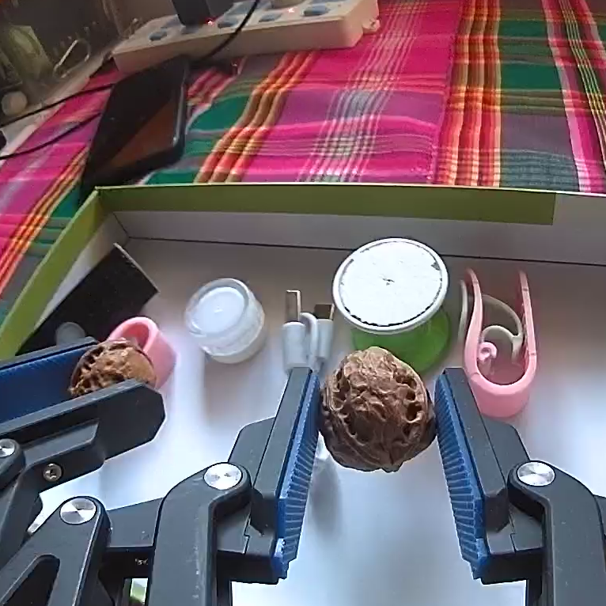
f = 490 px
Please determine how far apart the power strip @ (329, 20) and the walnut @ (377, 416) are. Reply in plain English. The 3D distance between the power strip @ (329, 20) and the walnut @ (377, 416) comes to 30.2 cm.
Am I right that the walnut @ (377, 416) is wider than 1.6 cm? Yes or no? yes
